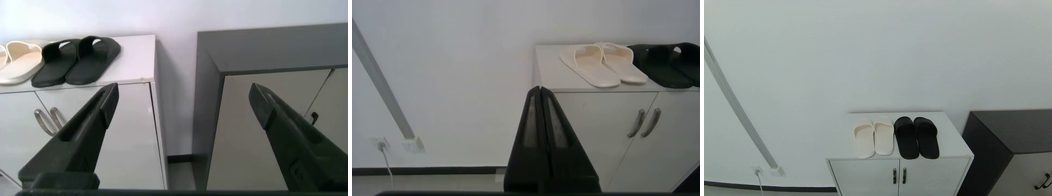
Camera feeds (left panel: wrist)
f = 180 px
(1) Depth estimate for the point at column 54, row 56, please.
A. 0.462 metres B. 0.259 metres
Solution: A
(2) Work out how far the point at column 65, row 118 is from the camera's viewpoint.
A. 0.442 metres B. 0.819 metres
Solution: A
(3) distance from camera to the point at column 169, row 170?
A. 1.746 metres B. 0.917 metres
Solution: B
